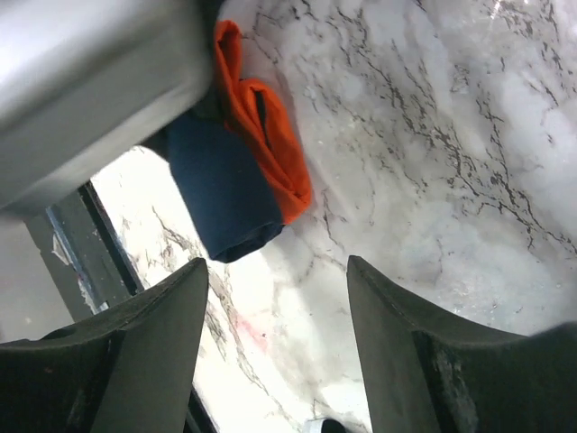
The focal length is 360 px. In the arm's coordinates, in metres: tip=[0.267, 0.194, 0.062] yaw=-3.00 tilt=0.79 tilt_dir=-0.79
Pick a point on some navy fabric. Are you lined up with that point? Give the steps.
Navy fabric: pixel (227, 194)
Where the gripper would land if lowered straight down: (328, 233)
Error right in the picture ~ -0.026 m
Error up in the picture ~ 0.028 m
Picture right, in the arm's axes = (cos(yaw), sin(yaw)) = (cos(-3.00), sin(-3.00)) = (-0.990, -0.141)
Picture up, in the arm's axes = (-sin(yaw), cos(yaw)) = (0.141, -0.990)
Move = error right * picture right + error up * picture up = -0.026 * (-0.990, -0.141) + 0.028 * (0.141, -0.990) = (0.030, -0.024) m
Goal = tip + move = (0.267, 0.194) + (0.030, -0.024) = (0.297, 0.170) m
Length of the move = sqrt(0.030**2 + (-0.024)**2) = 0.038 m
Lined up (within 0.02 m)? 0.038 >= 0.02, so no
